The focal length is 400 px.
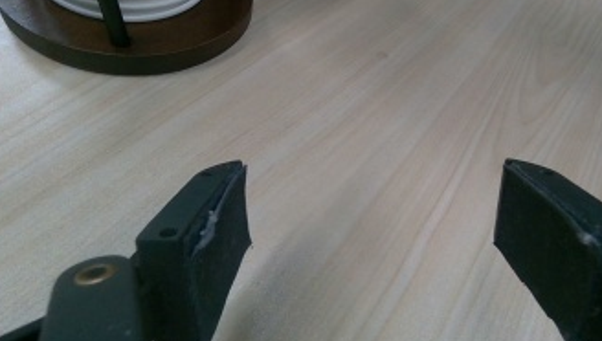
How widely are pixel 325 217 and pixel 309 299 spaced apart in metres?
0.031

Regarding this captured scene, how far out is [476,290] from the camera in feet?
0.464

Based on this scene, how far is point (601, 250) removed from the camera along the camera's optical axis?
6.1cm

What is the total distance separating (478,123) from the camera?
192mm

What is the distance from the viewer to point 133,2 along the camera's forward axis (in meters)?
0.162

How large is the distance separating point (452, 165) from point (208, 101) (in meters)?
0.109

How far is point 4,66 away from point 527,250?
18.9 cm

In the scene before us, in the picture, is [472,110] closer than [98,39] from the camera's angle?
No

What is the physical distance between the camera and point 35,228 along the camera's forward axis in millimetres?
129

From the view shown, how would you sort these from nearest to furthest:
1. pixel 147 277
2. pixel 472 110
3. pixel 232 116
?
pixel 147 277
pixel 232 116
pixel 472 110

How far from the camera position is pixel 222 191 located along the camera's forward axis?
8.4 cm

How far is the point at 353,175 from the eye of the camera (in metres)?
0.161

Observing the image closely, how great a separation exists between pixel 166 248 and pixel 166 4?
0.136 m

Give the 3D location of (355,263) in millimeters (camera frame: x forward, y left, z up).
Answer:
(140, -19, -33)

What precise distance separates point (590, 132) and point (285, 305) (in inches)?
7.55

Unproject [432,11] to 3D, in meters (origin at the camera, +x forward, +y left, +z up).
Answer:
(0.242, -0.083, 0.100)

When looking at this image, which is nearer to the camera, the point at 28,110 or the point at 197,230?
the point at 197,230

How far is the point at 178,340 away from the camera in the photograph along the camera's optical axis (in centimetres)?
7.1

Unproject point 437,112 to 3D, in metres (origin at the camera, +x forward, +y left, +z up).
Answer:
(0.191, -0.068, 0.029)

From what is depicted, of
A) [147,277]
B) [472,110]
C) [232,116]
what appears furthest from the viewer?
[472,110]

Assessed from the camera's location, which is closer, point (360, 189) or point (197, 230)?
point (197, 230)

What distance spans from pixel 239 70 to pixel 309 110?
37 millimetres

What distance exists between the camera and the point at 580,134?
20.3cm
